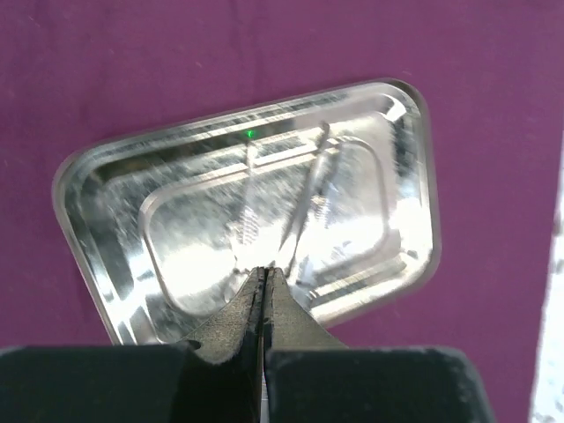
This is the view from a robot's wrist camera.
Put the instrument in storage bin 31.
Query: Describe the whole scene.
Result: A shiny metal tray with rounded corners lies on a purple surface, with slender metallic shapes and bright reflections inside it. A small green spot of light shows near the tray's upper edge. Dark gripper fingers reach in from the bottom of the view.
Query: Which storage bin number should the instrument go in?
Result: Bin 31
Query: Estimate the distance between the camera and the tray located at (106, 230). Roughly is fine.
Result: 21 centimeters
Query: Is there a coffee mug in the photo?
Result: No, there isn't.
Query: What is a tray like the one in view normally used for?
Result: It is normally used for holding or carrying small items such as tools.
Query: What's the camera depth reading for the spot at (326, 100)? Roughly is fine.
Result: 23 centimeters
